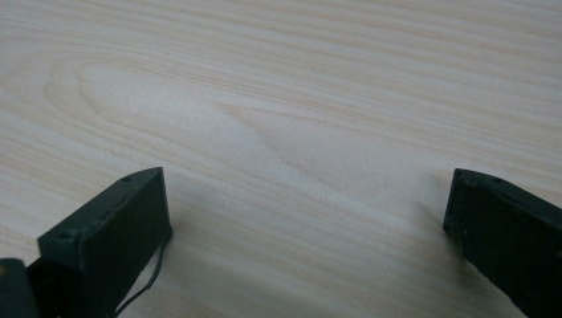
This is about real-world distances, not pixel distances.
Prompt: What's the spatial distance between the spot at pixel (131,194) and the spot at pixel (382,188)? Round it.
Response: Approx. 8 cm.

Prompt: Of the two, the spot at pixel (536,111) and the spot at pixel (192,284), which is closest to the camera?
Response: The spot at pixel (192,284).

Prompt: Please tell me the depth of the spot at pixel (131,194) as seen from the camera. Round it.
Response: Approx. 7 cm.

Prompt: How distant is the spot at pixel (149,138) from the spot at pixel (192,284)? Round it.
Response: Approx. 6 cm.

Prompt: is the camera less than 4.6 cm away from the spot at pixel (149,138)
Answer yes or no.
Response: No.

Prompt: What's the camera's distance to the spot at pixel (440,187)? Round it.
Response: Approx. 10 cm.

